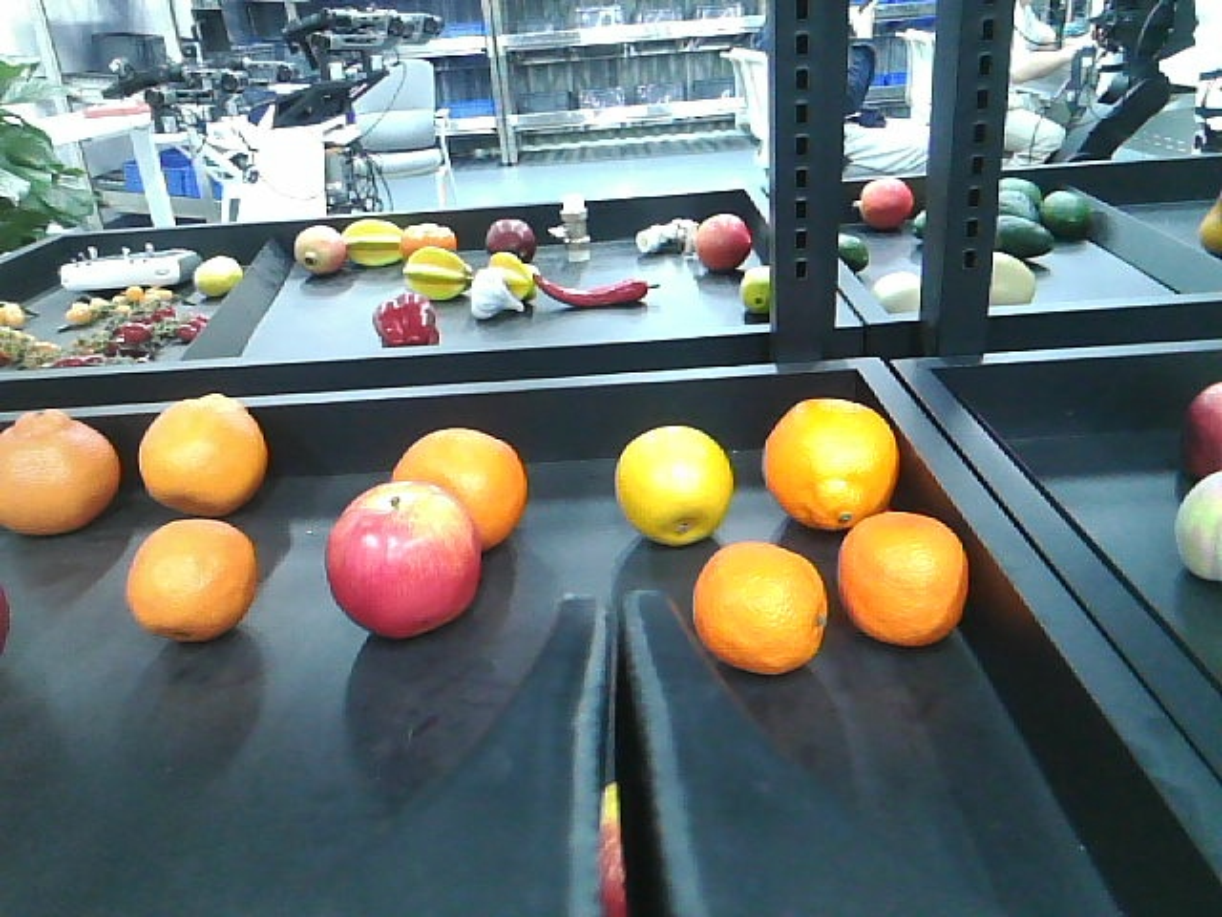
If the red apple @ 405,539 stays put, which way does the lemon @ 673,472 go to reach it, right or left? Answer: left
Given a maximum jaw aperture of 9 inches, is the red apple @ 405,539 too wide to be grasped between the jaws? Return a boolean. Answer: false
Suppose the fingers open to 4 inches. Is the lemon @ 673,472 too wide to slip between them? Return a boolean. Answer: false
